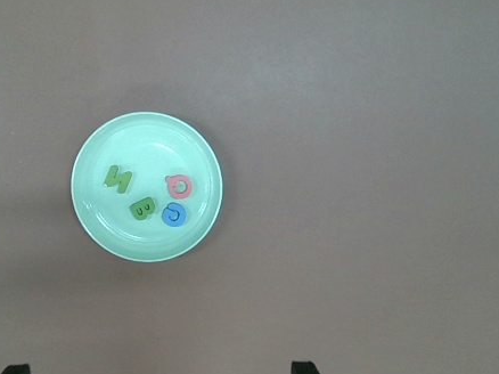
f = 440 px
[request] To center the mint green plate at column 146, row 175 on the gripper's axis, what sideways and vertical motion is required? (Unit: m)
[reply] 0.044 metres to the left and 0.057 metres up.
[request] Would the mint green plate remain out ahead of the end effector after it moves 0.9 metres forward?
[reply] No.
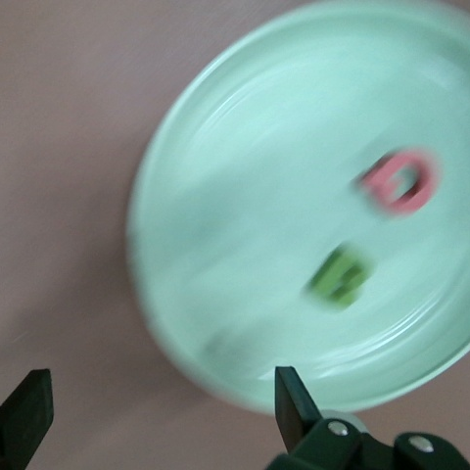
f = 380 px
[request] To center the mint green plate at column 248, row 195 on the gripper's axis, what sideways and vertical motion is required? (Unit: m)
[reply] 0.041 metres to the right and 0.077 metres up.
[request] Would the mint green plate remain out ahead of the end effector after it moves 0.09 metres forward?
[reply] No.
